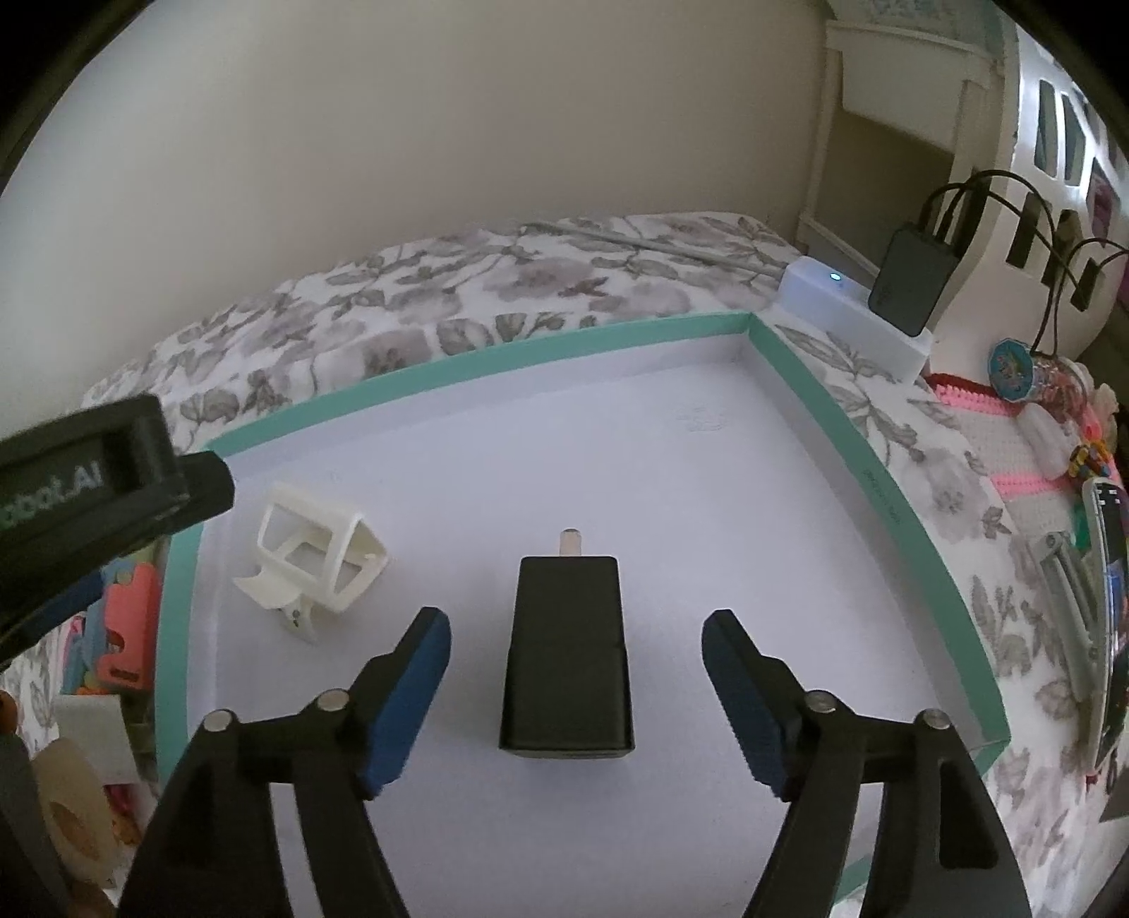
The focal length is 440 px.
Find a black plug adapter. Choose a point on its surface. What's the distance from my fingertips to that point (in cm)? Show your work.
Where the fingertips would meet: at (576, 617), depth ≈ 12.9 cm
Black plug adapter: at (566, 654), depth ≈ 9.7 cm
Ahead = object depth − fingertip depth = 9.7 − 12.9 = -3.2 cm
Right of the fingertips ≈ -0.2 cm
Down from the fingertips ≈ 0.0 cm
Straight-line distance = √(ahead² + right² + down²) = √((-3.2)² + (-0.2)² + 0.0²) = 3.2 cm
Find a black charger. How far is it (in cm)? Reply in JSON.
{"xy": [914, 279], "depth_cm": 17.3}
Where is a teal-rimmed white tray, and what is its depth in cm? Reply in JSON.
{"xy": [876, 481], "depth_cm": 14.4}
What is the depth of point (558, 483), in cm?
17.2
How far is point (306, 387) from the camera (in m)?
0.216
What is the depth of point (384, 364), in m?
0.221
